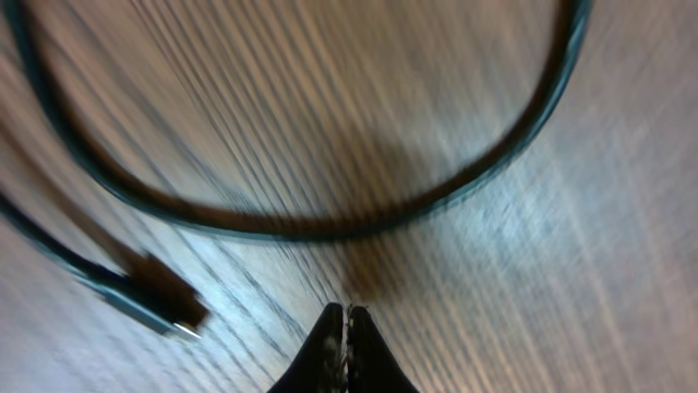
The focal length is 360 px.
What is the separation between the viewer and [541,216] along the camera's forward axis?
97mm

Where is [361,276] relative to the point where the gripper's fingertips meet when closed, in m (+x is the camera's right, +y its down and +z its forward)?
(0.004, -0.011, 0.009)

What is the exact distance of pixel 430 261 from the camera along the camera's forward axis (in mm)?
102

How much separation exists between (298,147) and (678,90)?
9.7cm

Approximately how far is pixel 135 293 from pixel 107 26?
0.07m

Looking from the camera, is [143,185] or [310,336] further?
[143,185]

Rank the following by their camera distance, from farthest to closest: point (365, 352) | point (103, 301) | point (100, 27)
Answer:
1. point (103, 301)
2. point (100, 27)
3. point (365, 352)

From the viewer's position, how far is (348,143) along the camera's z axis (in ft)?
0.31

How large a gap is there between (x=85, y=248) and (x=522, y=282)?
0.426 feet

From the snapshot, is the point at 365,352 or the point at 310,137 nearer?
the point at 365,352

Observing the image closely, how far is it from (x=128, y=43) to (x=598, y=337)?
0.16m

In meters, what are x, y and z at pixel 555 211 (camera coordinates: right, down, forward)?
(0.056, 0.004, 0.096)

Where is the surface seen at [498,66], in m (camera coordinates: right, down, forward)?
(0.037, -0.033, 0.087)

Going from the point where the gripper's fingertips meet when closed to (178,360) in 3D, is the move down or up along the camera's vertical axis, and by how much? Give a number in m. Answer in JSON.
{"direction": "down", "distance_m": 0.019}

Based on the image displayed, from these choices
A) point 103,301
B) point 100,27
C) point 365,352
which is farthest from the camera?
point 103,301

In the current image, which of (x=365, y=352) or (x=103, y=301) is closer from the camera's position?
(x=365, y=352)

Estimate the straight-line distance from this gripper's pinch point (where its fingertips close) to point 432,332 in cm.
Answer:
3.0

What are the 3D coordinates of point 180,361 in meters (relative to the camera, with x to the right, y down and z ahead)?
(-0.055, 0.053, 0.115)

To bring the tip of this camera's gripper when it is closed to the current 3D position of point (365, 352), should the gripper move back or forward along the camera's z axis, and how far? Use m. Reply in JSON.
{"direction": "back", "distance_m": 0.029}

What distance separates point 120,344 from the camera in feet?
0.37

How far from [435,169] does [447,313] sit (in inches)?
1.75

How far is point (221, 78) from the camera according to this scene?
0.09m

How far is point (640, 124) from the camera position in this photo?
0.294 ft

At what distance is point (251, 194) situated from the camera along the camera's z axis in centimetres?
9.8

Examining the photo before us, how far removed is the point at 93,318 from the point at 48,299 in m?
0.01

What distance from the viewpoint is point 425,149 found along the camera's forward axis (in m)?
0.09

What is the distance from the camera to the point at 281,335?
11.0 cm
